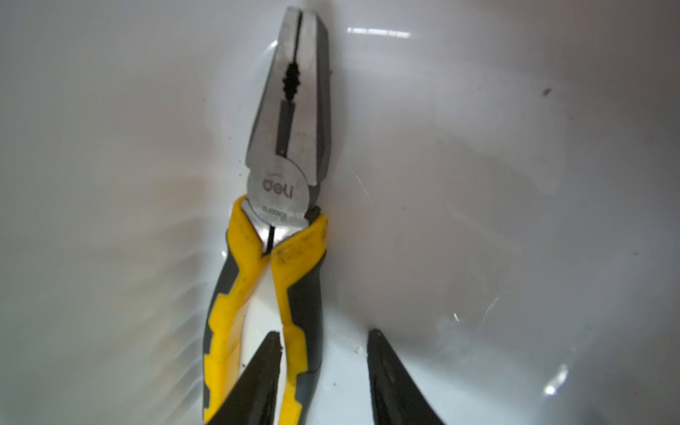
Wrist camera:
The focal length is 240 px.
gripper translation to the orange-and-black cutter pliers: Left 1 inch, up 2 inches and forward 0 inches.
